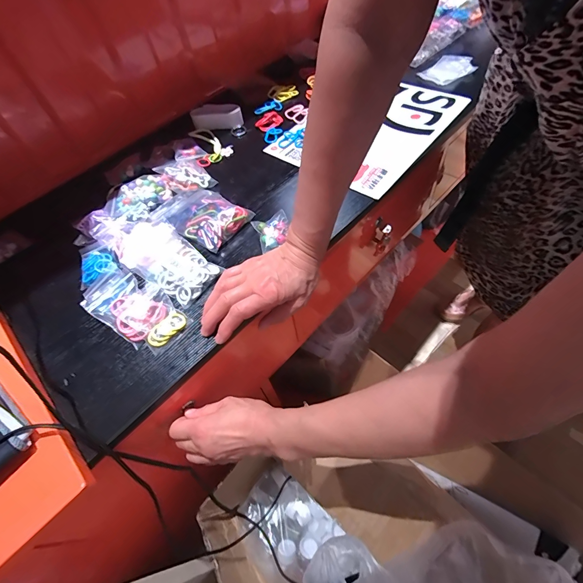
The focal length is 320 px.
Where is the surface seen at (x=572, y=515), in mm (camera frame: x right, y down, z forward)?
(493, 393, 569)

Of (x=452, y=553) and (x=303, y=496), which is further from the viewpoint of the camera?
(x=303, y=496)

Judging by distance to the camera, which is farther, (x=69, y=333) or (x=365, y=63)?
(x=69, y=333)

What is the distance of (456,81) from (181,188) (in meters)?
0.588

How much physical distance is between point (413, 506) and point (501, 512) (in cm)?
29.0

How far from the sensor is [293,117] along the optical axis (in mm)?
630

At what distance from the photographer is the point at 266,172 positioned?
0.562 meters

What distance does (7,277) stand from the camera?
1.536 ft

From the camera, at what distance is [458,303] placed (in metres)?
1.156

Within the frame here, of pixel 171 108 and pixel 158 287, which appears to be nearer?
pixel 158 287

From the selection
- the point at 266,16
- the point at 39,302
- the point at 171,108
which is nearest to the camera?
the point at 39,302

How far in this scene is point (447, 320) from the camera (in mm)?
1168

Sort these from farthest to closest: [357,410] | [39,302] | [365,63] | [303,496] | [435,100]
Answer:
[435,100]
[303,496]
[39,302]
[357,410]
[365,63]

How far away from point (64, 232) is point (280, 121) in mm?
438

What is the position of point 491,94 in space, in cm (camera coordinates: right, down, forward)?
(28.0, -27.5, 45.3)

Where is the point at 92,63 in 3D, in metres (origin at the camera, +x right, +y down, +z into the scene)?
(-0.497, -0.569, 0.809)

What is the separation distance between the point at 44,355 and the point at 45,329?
3.8 centimetres

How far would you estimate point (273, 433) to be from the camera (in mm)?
339

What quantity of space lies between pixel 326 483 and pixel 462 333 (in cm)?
84.4

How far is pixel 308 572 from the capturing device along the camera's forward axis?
1.243 ft

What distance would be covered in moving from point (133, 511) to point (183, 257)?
1.181 ft

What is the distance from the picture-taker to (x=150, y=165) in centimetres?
58.7

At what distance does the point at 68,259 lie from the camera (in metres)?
0.505
